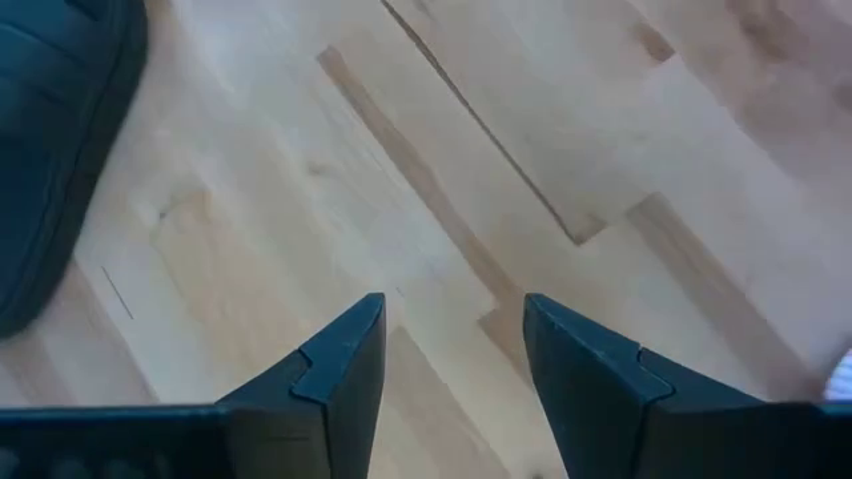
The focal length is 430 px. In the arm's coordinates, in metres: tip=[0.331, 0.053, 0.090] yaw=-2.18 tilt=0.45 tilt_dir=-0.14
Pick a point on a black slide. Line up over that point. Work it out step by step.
Black slide: pixel (53, 147)
Spot straight below the gripper: (492, 288)
Gap right in the picture ≈ -0.213 m
Gap up in the picture ≈ 0.070 m
Picture right, in the arm's axes = (cos(yaw), sin(yaw)) = (cos(-2.18), sin(-2.18)) = (-0.572, -0.820)
Picture up, in the arm's axes = (-sin(yaw), cos(yaw)) = (0.820, -0.572)
Move = gap right × picture right + gap up × picture up = -0.213 × (-0.572, -0.820) + 0.070 × (0.820, -0.572) = (0.179, 0.135) m
Goal = tip + move = (0.331, 0.053) + (0.179, 0.135) = (0.510, 0.188) m
Length of the move = √(0.179² + 0.135²) = 0.224 m
Lined up before the move (within 0.02 m)? 0.224 ≥ 0.02, so no
